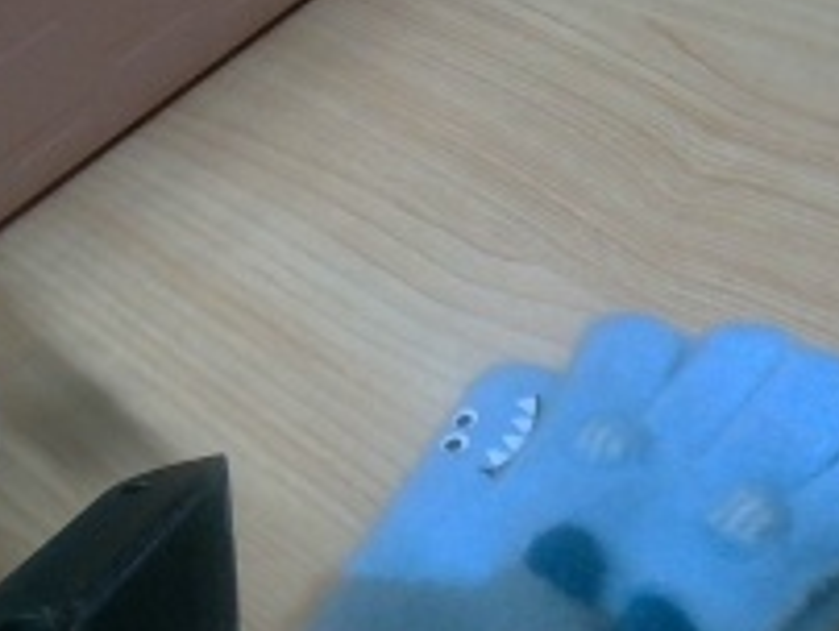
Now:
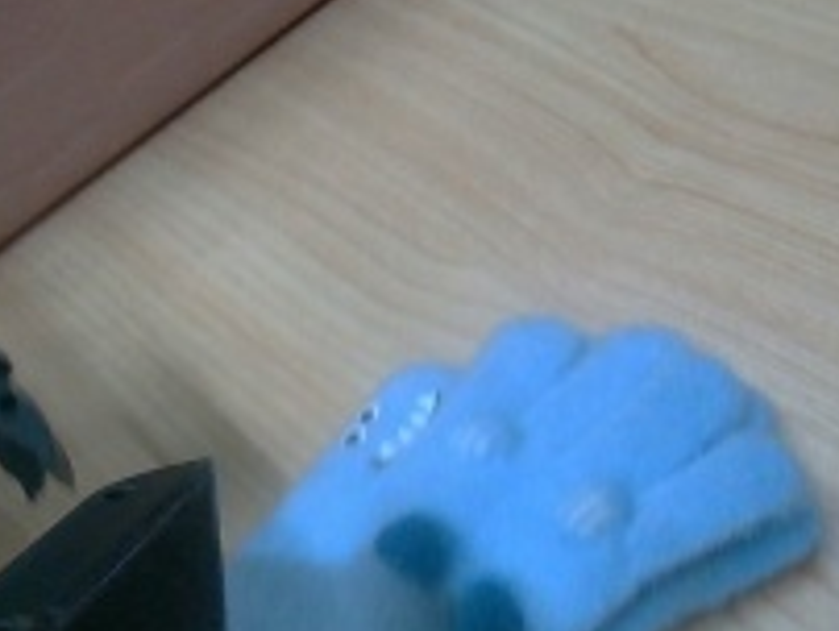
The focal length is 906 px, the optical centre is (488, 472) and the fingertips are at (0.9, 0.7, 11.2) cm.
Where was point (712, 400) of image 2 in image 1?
out of view
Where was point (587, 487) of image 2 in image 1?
[741, 490]
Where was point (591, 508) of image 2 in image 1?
[751, 512]
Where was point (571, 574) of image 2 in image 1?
[739, 583]
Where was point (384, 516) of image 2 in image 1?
[520, 528]
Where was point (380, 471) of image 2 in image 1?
[494, 479]
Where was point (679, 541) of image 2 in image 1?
out of view
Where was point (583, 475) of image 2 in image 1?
[730, 477]
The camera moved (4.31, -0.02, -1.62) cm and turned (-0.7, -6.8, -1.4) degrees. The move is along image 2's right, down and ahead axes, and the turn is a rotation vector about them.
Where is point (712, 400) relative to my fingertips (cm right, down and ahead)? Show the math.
In image 1: out of view, so can't triangulate
Depth by eye ≈ 17.5 cm
Right of the camera = (x − centre x) × depth / focal length = (712 − 488) × 17.5 / 906 = 4.3 cm
Down from the camera = (y − centre y) × depth / focal length = (400 − 472) × 17.5 / 906 = -1.4 cm
From the fingertips = (right, down, depth) − fingertips = (4.3, -1.4, 17.5) − (0.9, 0.7, 11.2) = (3.4, -2.1, 6.3) cm
Is that point where the fingertips would close? no
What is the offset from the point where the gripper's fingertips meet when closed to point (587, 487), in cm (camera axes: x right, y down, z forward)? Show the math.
In image 1: (741, 490)
Lens distortion: small
Corrected for the turn = (741, 490) rotated by (0.7, 6.8, 1.4) degrees = (861, 487)
Disparity in x = 861 − 587 = 274 px
Pixels from centre = 861 − 488 = 373 px
Depth = (focal length × move right − pixels from centre × move ahead) / disparity = (906 × 4.31 − 373 × (-1.62)) / 274 = (3904.86 − (-604.26)) / 274 = 4509.12 / 274 = 16.5 cm
Right of the camera = (x − centre x) × depth / focal length = (587 − 488) × 16.5 / 906 = 1.8 cm
Down from the camera = (y − centre y) × depth / focal length = (487 − 472) × 16.5 / 906 = 0.3 cm
From the fingertips = (right, down, depth) − fingertips = (1.8, 0.3, 16.5) − (0.9, 0.7, 11.2) = (0.9, -0.4, 5.3) cm
Is that point where the fingertips would close? no
